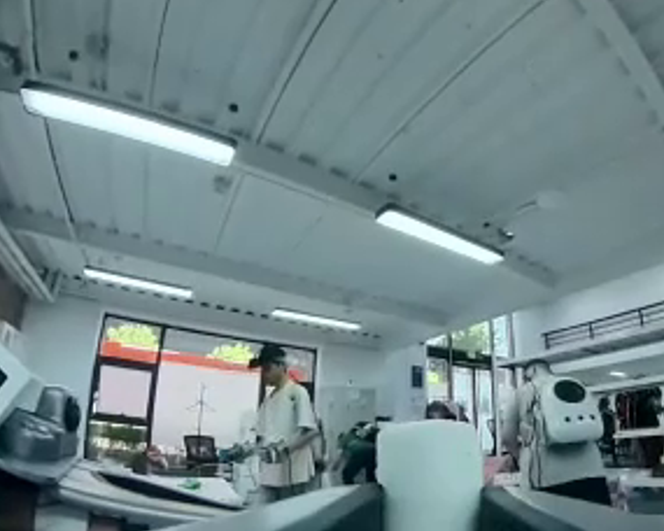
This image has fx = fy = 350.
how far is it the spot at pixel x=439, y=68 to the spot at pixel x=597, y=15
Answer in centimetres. 83 cm
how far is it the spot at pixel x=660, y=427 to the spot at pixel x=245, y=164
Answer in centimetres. 354 cm
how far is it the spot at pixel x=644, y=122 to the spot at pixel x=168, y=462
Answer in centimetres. 619 cm
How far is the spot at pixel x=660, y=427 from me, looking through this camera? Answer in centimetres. 167 cm
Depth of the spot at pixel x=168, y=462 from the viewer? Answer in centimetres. 437 cm
